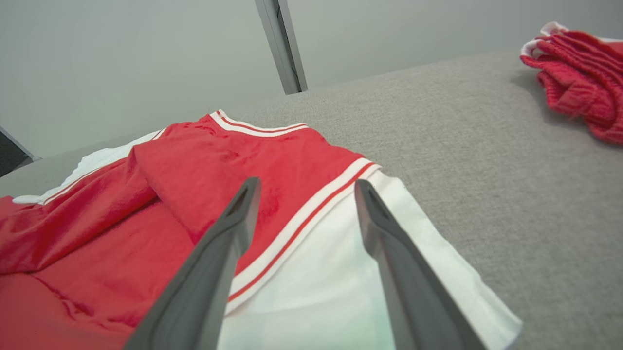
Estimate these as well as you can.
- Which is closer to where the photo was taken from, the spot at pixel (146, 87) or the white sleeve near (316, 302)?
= white sleeve near (316, 302)
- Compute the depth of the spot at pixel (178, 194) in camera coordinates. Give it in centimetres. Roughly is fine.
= 17
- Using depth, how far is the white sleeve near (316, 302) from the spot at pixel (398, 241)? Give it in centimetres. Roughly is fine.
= 7
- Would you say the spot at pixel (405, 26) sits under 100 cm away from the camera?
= yes
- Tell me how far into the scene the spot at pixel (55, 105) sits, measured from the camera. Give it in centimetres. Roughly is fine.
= 69
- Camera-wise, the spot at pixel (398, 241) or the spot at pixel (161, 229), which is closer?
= spot at pixel (398, 241)
